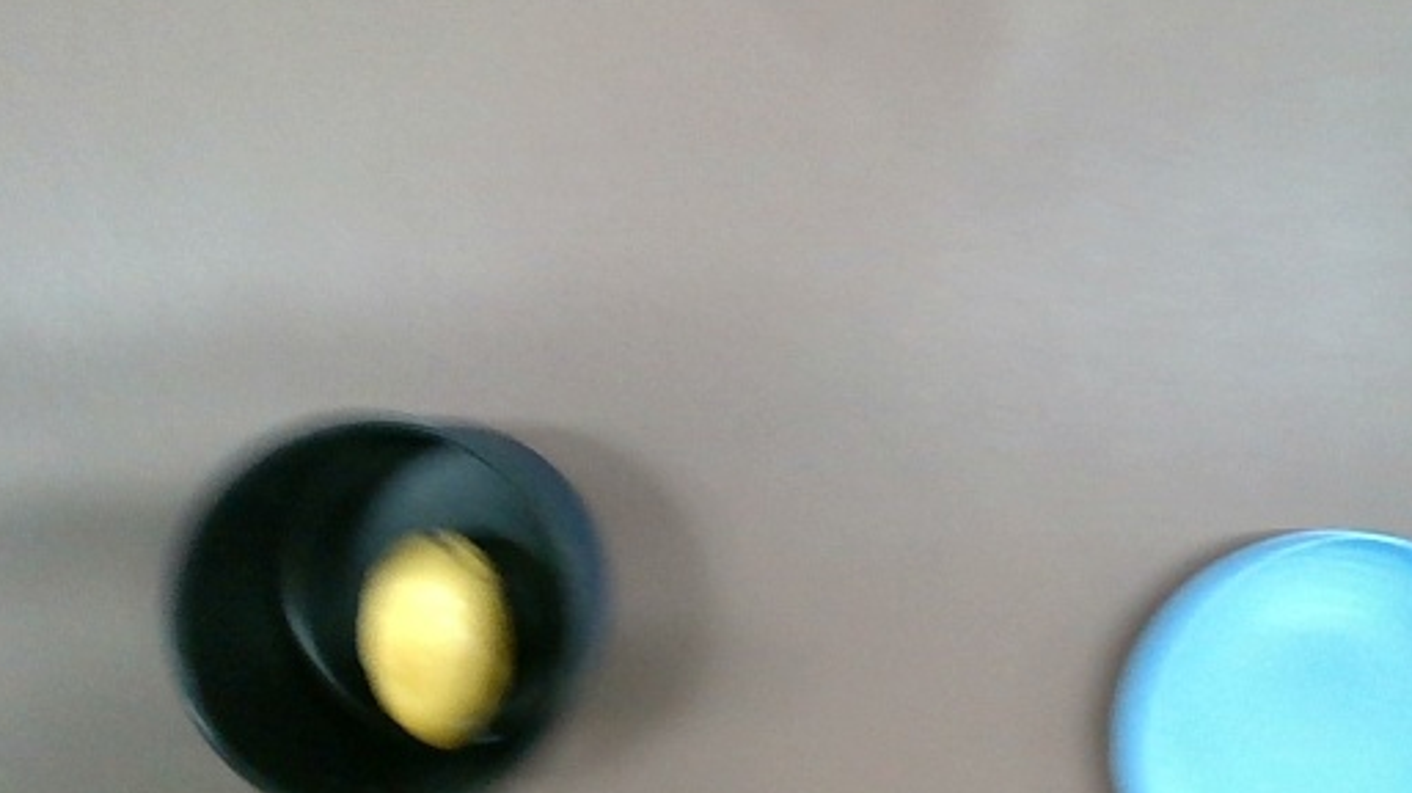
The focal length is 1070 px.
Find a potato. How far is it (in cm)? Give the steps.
Location: (433, 634)
Edge pixels: (437, 535), (437, 744)
Apparent size = 744 - 535 = 209 px
Physical size ≈ 9.2 cm
Depth = focal length * physical size / apparent size = 1070 * 9.2 / 209 = 47.1 cm
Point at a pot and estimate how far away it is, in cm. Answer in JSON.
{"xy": [240, 618], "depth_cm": 46.5}
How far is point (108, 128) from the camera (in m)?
0.499
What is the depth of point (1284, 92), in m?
0.496
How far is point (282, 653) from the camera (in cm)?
48.2
